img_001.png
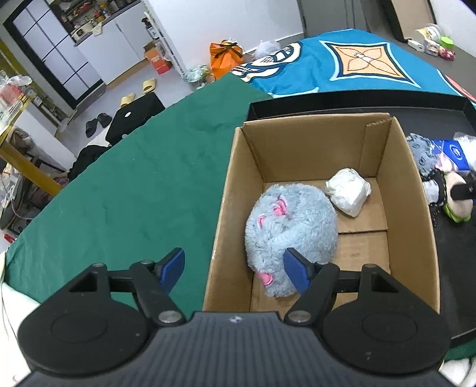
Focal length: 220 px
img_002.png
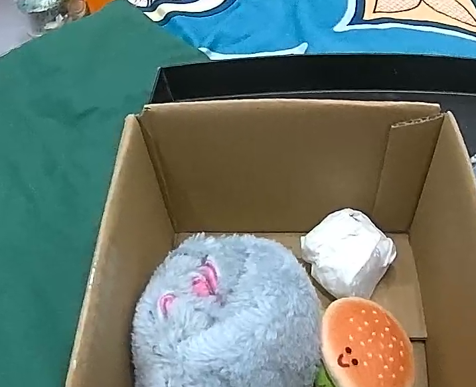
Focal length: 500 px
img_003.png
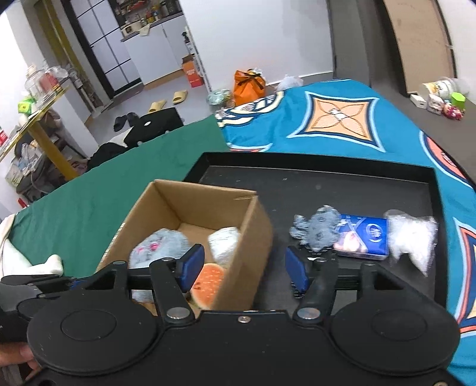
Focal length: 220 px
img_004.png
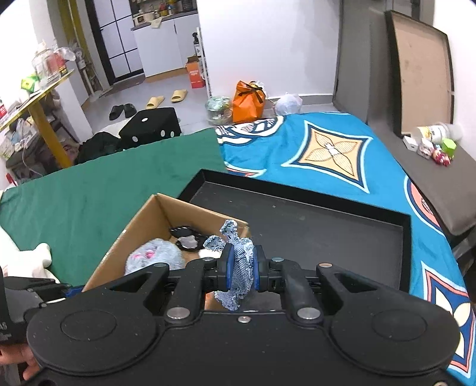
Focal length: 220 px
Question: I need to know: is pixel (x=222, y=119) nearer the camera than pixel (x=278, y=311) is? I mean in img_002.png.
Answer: No.

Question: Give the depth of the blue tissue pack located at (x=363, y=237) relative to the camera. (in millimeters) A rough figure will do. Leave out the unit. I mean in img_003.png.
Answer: 233

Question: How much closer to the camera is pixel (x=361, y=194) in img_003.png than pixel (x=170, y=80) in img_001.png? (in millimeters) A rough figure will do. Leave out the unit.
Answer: 1204

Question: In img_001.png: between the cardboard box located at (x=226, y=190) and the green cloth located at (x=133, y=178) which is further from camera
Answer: green cloth

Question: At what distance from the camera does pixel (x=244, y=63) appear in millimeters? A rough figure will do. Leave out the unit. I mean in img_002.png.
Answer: 366

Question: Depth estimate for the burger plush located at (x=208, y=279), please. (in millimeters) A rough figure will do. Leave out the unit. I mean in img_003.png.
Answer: 235

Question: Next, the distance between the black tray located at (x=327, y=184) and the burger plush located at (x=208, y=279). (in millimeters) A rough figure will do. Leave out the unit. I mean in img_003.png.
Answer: 220

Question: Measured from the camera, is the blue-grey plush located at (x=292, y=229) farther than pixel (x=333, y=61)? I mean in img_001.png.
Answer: No.

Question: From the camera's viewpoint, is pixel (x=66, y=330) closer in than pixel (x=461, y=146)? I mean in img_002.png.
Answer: No.

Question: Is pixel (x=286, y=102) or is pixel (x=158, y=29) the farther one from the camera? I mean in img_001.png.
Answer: pixel (x=158, y=29)

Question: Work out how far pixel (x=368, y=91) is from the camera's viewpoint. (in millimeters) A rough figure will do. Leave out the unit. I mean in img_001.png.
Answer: 260

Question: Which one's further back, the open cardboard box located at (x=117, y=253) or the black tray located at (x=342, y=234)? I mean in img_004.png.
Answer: black tray

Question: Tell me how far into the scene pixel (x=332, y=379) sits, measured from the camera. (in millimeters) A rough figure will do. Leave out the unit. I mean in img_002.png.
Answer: 202

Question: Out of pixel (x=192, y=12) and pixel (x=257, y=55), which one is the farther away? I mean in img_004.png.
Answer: pixel (x=192, y=12)

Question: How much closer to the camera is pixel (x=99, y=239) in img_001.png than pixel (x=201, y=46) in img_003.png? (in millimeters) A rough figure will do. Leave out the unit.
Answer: 764

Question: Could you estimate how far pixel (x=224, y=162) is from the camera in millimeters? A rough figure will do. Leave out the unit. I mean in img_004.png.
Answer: 481

